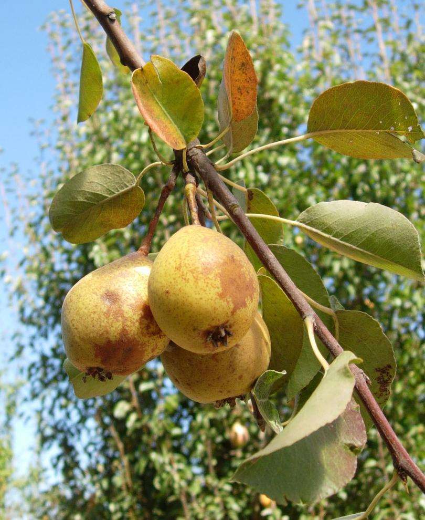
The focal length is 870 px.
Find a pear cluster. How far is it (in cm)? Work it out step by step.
Position in the image: (173, 316)
Opposite edges: (63, 313), (263, 321)
Span in the image = √((263 − 63)² + (321 − 313)²) = 200 px
True span ≈ 10.5 cm
Depth = focal length × true span / span in the image = 870 × 10.5 / 200 = 45.7 cm
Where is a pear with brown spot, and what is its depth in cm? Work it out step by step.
Position in the image: (202, 290)
Opposite edges: (189, 226), (216, 351)
Span in the image = √((216 − 189)² + (351 − 226)²) = 128 px
True span ≈ 6.4 cm
Depth = focal length × true span / span in the image = 870 × 6.4 / 128 = 43.5 cm
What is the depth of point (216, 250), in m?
0.440
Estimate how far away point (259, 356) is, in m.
0.470
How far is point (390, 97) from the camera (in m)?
0.474
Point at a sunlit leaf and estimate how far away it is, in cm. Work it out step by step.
Position in the image: (312, 444)
Opposite edges: (272, 498), (355, 358)
Span in the image = √((355 − 272)² + (498 − 358)²) = 163 px
True span ≈ 6.9 cm
Depth = focal length × true span / span in the image = 870 × 6.9 / 163 = 36.8 cm
